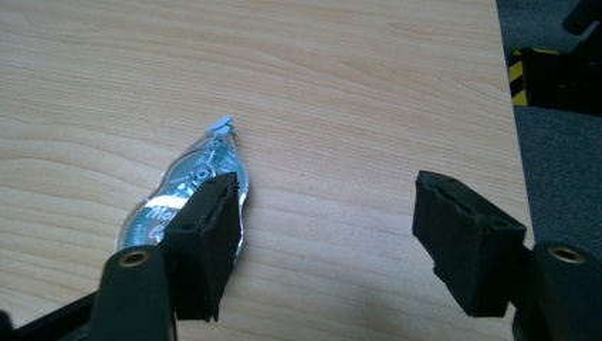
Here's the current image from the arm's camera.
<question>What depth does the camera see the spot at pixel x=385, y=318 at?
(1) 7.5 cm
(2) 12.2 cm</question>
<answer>2</answer>
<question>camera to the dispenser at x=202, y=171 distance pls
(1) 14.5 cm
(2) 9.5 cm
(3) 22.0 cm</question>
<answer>1</answer>
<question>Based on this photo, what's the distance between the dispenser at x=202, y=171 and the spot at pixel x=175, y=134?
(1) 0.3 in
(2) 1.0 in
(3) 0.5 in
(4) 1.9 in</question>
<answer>4</answer>
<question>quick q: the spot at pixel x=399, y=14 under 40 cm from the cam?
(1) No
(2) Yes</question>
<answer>2</answer>
